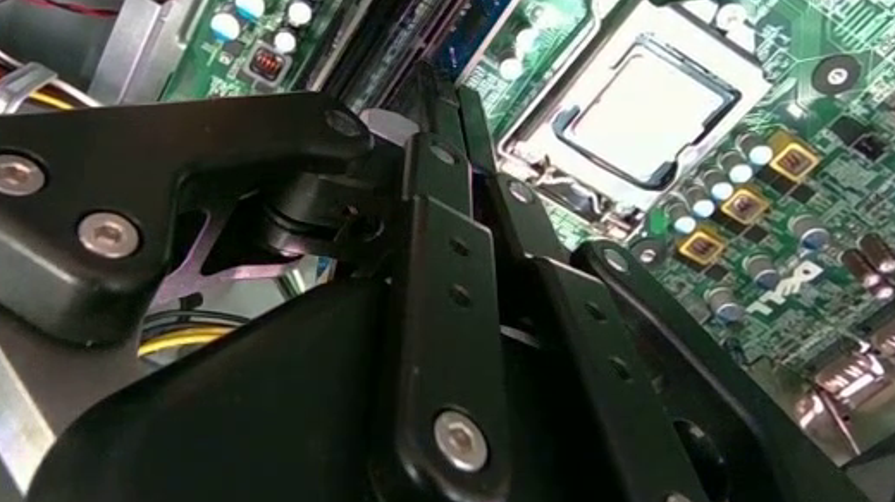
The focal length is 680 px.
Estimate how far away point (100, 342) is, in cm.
7.2
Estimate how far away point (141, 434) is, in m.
0.058
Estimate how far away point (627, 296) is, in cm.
11.2
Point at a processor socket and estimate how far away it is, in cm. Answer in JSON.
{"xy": [656, 83], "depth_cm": 18.3}
